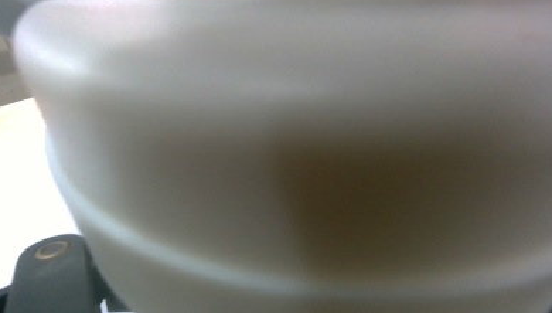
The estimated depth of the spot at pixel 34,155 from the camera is 19.7 cm.
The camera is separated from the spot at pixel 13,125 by 26.1 cm.
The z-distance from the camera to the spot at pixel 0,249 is 14.1 cm.
